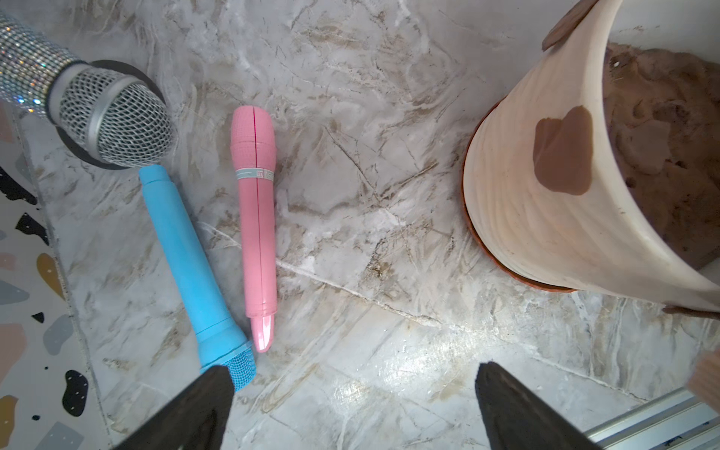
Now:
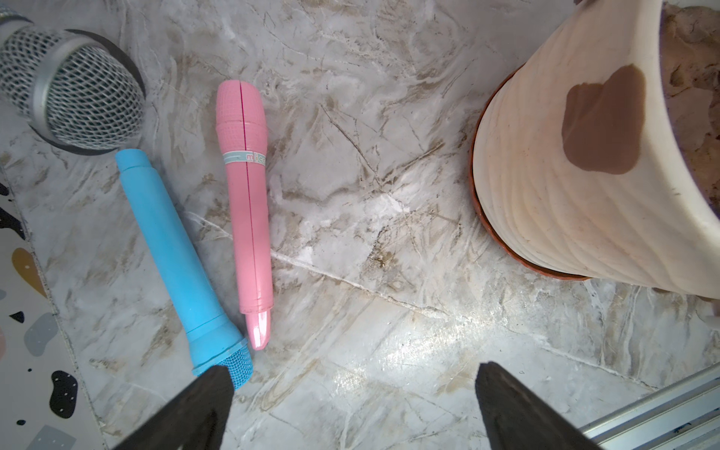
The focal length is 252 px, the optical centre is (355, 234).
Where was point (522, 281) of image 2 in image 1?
[512, 293]
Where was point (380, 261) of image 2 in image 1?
[378, 271]
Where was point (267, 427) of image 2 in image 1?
[267, 429]
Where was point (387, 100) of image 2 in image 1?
[386, 123]
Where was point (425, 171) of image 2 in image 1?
[420, 188]
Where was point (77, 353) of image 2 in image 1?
[91, 353]
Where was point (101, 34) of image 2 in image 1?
[132, 64]
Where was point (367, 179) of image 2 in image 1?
[366, 194]
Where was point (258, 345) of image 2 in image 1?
[261, 348]
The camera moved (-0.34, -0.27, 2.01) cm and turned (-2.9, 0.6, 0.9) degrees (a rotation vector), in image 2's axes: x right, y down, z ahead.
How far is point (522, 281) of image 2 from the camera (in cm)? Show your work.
Match in image 1: (512, 293)
Lens distortion: small
Without the rotation = (512, 293) rotated by (2.9, -0.6, -0.9) degrees = (508, 277)
Shift in x = 508 - 522 = -14 px
Pixels from centre = 508 - 355 = 153 px
Depth = (focal length * move right - pixels from centre * move ahead) / shift = (252 * (-0.34) - 153 * 2.01) / (-14) = (-85.68 - 307.53) / (-14) = -393.21 / (-14) = 28.1 cm
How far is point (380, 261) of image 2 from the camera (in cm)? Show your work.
Match in image 1: (378, 271)
Lens distortion: small
Without the rotation = (378, 271) rotated by (2.9, -0.6, -0.9) degrees = (376, 258)
Shift in x = 376 - 380 = -4 px, too small to triangulate
Estimated depth: about 27.1 cm
